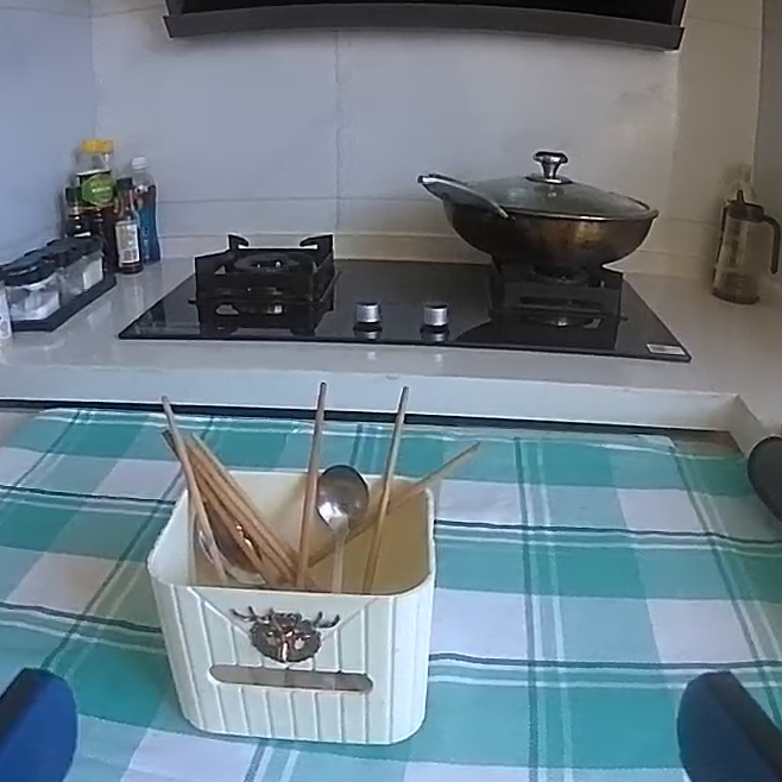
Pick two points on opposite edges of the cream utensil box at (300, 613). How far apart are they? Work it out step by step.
Real size ≈ 15.2 cm
Endpoints: (160, 617), (430, 611)
Size in the image = sqrt((430 - 160)^2 + (617 - 611)^2) = 270 px
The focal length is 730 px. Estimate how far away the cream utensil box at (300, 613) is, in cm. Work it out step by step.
Distance from the camera = focal length * real size / size in the image = 730 * 15.2 / 270 = 41.1 cm
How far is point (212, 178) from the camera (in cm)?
127.9
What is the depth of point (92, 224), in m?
1.174
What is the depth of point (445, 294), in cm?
109.3
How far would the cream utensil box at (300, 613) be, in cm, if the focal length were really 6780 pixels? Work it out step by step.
Distance from the camera = focal length * real size / size in the image = 6780 * 15.2 / 270 = 381.7 cm
